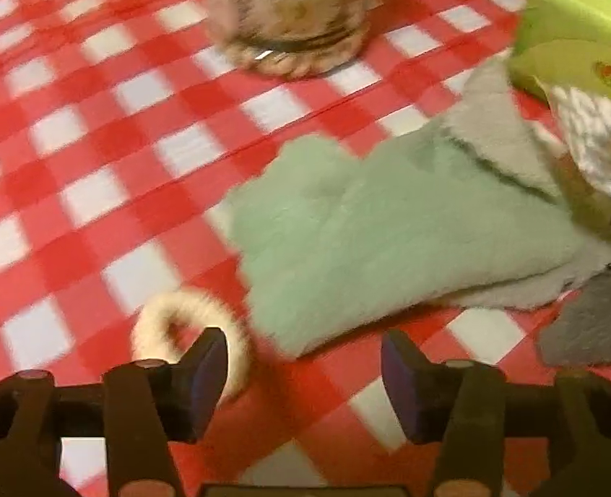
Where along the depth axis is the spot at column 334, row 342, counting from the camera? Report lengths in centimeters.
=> 22.1 cm.
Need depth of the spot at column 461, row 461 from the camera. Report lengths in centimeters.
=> 6.9 cm.
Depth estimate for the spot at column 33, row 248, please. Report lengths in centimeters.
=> 23.3 cm.
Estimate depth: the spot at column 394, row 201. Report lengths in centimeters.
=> 21.1 cm.
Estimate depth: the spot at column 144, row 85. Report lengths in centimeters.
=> 29.5 cm.
